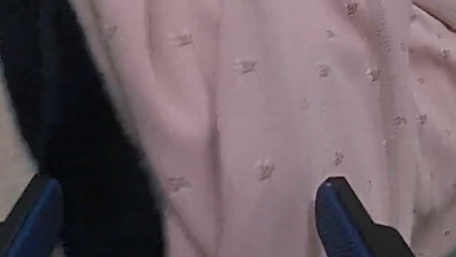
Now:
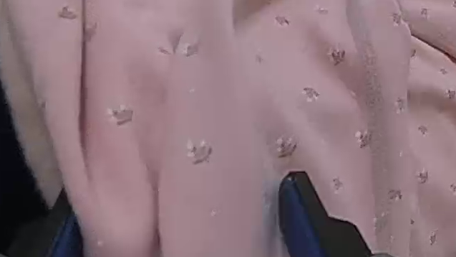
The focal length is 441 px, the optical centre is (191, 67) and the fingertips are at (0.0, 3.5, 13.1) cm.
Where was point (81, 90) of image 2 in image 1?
[148, 19]
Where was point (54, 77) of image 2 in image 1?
[123, 9]
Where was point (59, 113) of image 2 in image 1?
[130, 37]
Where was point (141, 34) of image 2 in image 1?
out of view
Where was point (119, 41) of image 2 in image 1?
out of view
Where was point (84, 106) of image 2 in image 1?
[151, 31]
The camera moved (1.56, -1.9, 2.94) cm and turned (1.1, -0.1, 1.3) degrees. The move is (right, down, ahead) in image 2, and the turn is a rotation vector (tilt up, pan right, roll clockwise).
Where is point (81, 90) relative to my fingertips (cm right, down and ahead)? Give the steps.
Match in image 1: (148, 19)
Lens distortion: small
Corrected for the turn = (148, 19) rotated by (-1.1, 0.1, -1.3) degrees = (148, 29)
Parallax in x = 148 − 81 = 67 px
Pixels from centre = 148 − 191 = -43 px
Depth = (focal length × move right − pixels from centre × move ahead) ÷ parallax = (441 × 1.56 − (-43) × 2.94) ÷ 67 = (687.96 − (-126.42)) ÷ 67 = 814.38 ÷ 67 = 12.2 cm
Right of the camera = (x − centre x) × depth ÷ focal length = (81 − 191) × 12.2 ÷ 441 = -3.0 cm
Down from the camera = (y − centre y) × depth ÷ focal length = (90 − 67) × 12.2 ÷ 441 = 0.6 cm
Offset = (right, down, depth) − fingertips = (-3.0, 0.6, 12.2) − (0.0, 3.5, 13.1) = (-3.0, -2.9, -0.9) cm
Between the fingers? no
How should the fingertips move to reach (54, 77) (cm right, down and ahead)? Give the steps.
Match in image 1: (123, 9)
Lens distortion: small
Corrected for the turn = (123, 9) rotated by (-1.1, 0.1, -1.3) degrees = (123, 19)
Parallax in x = 123 − 54 = 69 px
Pixels from centre = 123 − 191 = -68 px
Depth = (focal length × move right − pixels from centre × move ahead) ÷ parallax = (441 × 1.56 − (-68) × 2.94) ÷ 69 = (687.96 − (-199.92)) ÷ 69 = 887.88 ÷ 69 = 12.9 cm
Right of the camera ≈ -4.2 cm
Down from the camera ≈ 0.3 cm
Offset = (right, down, depth) − fingertips = (-4.2, 0.3, 12.9) − (0.0, 3.5, 13.1) = (-4.2, -3.2, -0.2) cm
Between the fingers? no
